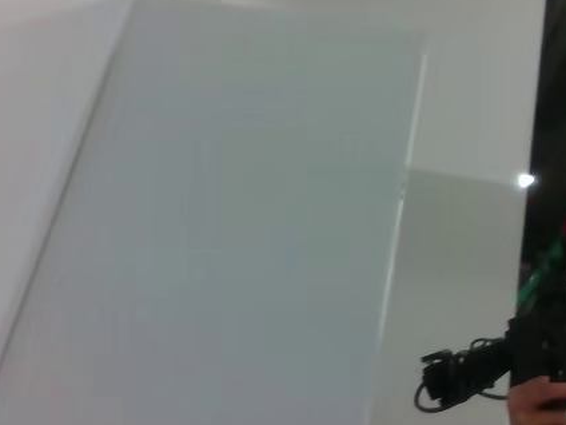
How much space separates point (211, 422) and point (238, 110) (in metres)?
0.359

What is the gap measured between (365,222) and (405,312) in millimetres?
986

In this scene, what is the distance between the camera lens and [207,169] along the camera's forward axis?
0.926 metres

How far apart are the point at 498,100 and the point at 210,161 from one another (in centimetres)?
127.7

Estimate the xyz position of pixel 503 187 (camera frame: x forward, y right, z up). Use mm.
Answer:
(1966, 535, 60)

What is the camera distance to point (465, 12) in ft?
6.939

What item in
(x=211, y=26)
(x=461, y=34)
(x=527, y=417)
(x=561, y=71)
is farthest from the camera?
(x=561, y=71)

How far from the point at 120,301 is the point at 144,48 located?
0.316 metres

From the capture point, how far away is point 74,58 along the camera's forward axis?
2.878 feet

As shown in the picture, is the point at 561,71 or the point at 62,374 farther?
the point at 561,71

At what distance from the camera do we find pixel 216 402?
825mm

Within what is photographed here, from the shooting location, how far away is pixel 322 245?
89.0 centimetres

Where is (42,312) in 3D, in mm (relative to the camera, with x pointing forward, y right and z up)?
(860, -252, -104)

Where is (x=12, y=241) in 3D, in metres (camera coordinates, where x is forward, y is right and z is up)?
(0.813, -0.267, -0.028)

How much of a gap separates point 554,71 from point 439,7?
2.139 m

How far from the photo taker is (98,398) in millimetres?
826

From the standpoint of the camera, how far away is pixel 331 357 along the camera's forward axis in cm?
84.2

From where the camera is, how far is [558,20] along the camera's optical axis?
3.845 meters

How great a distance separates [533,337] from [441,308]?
100.7 cm

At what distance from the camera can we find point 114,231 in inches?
35.24

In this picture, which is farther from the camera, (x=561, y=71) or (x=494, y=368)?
(x=561, y=71)

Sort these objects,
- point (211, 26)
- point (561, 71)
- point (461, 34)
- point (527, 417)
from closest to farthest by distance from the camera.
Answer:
point (527, 417) → point (211, 26) → point (461, 34) → point (561, 71)

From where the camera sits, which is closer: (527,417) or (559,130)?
(527,417)
